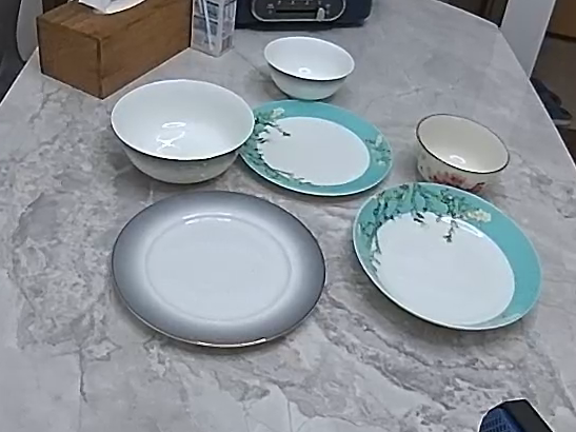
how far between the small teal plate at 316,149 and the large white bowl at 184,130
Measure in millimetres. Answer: 154
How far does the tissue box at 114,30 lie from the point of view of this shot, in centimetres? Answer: 76.7
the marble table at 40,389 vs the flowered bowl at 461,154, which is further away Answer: flowered bowl
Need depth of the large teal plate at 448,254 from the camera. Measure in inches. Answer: 24.3
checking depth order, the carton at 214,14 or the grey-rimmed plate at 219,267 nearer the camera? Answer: grey-rimmed plate
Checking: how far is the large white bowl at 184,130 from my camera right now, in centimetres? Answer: 75.6
